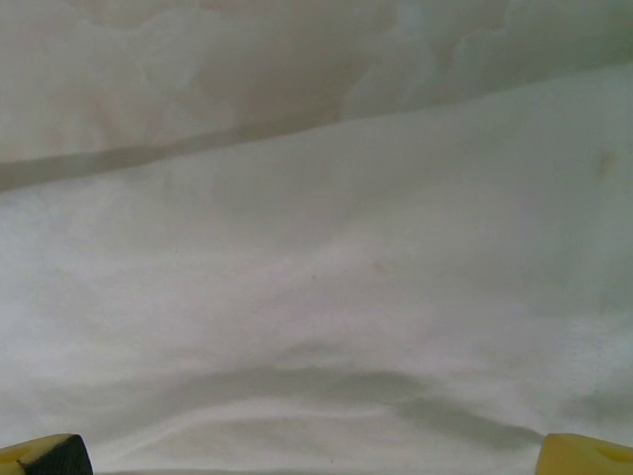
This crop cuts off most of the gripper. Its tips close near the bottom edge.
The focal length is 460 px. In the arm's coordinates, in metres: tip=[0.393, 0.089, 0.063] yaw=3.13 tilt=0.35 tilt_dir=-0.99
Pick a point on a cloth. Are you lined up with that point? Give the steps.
Cloth: pixel (314, 342)
Where the gripper would land: (345, 371)
Gap right in the image ≈ -0.009 m
Gap up in the image ≈ 0.009 m
Image right, in the arm's axes = (cos(yaw), sin(yaw)) = (cos(3.13), sin(3.13)) = (-1.000, 0.012)
Image up, in the arm's axes = (-sin(yaw), cos(yaw)) = (-0.012, -1.000)
Move = gap right × image right + gap up × image up = -0.009 × (-1.000, 0.012) + 0.009 × (-0.012, -1.000) = (0.009, -0.009) m
Target = tip + move = (0.393, 0.089) + (0.009, -0.009) = (0.402, 0.080) m
Length of the move = √(0.009² + (-0.009)²) = 0.013 m
Lined up (within 0.02 m)? 0.013 < 0.02, so yes
